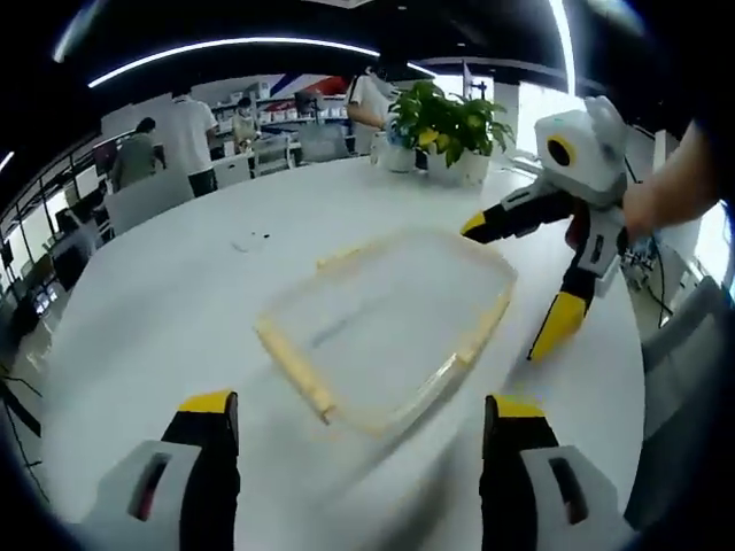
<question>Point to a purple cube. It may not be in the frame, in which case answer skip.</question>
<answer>skip</answer>
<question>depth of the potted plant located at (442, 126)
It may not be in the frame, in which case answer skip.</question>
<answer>about 54.7cm</answer>
